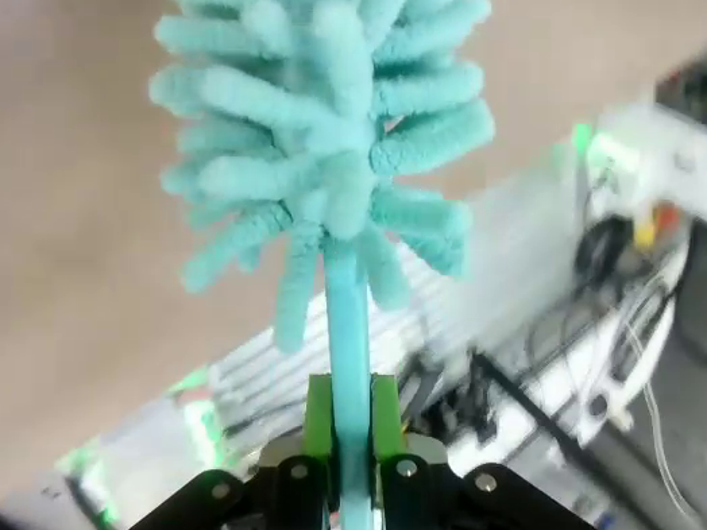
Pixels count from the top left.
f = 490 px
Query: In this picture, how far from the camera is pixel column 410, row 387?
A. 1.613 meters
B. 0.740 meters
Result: B
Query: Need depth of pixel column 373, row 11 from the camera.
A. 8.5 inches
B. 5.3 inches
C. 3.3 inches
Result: C
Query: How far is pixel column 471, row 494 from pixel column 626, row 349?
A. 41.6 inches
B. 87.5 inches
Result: A
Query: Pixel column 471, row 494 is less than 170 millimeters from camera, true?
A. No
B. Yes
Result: B
